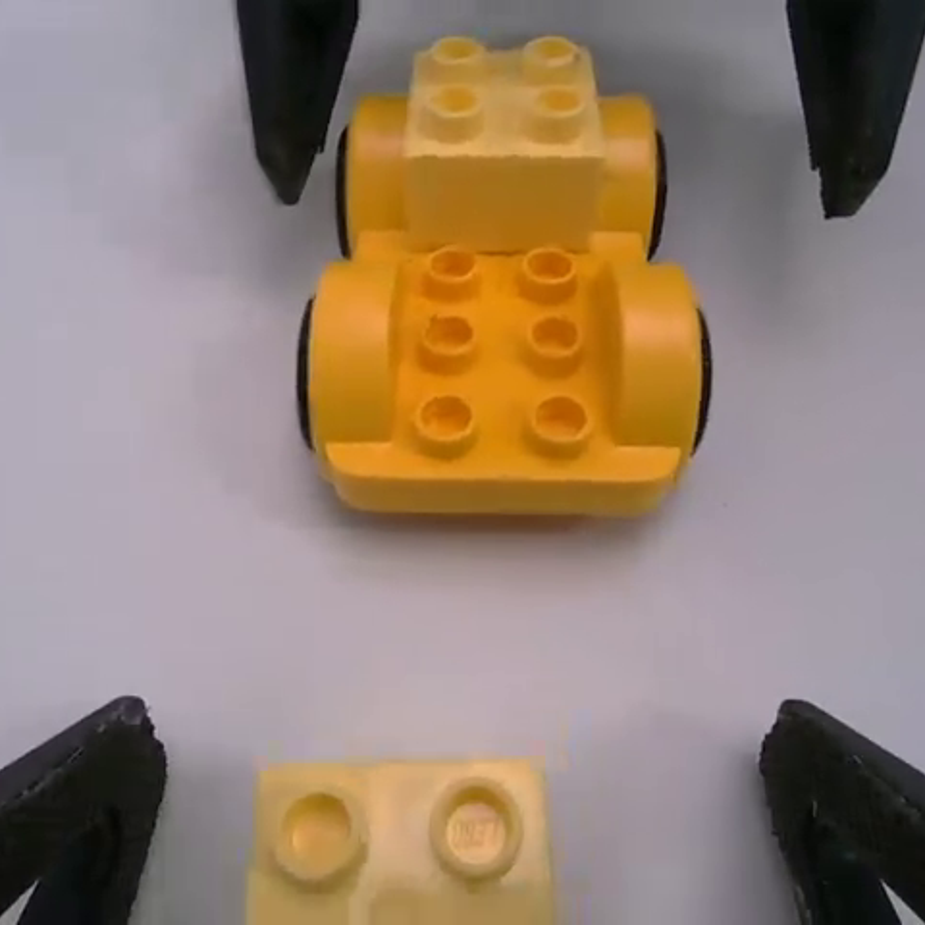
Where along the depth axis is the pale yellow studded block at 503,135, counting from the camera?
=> 119 mm, roughly.
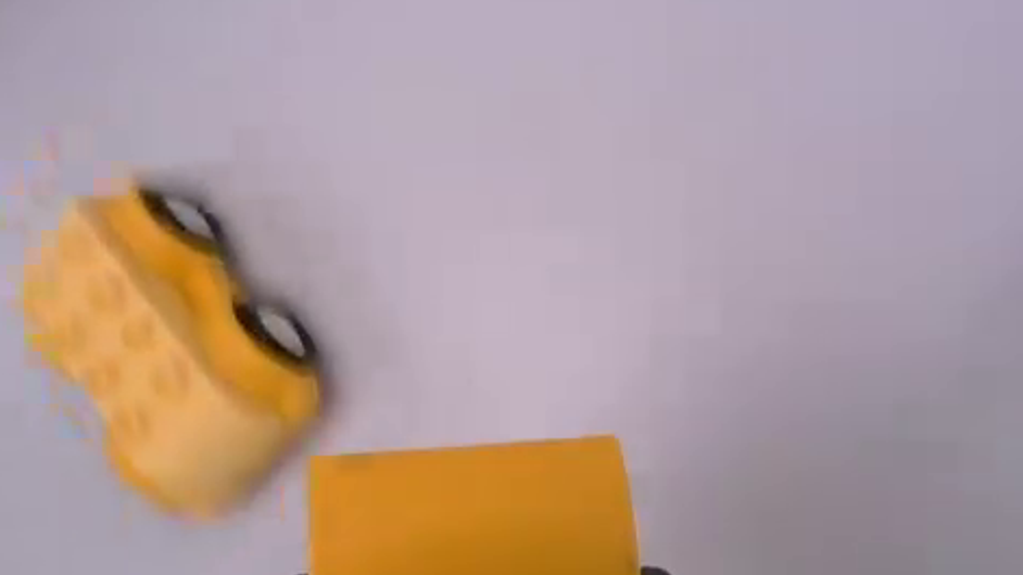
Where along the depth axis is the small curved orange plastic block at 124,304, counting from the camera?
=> 229 mm, roughly.
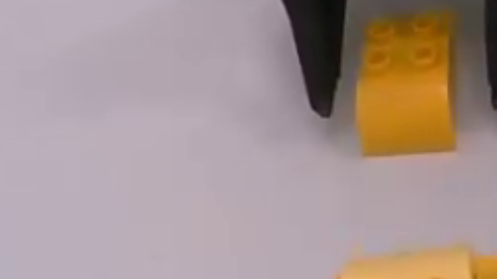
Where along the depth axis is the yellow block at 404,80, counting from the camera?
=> 255 mm, roughly.
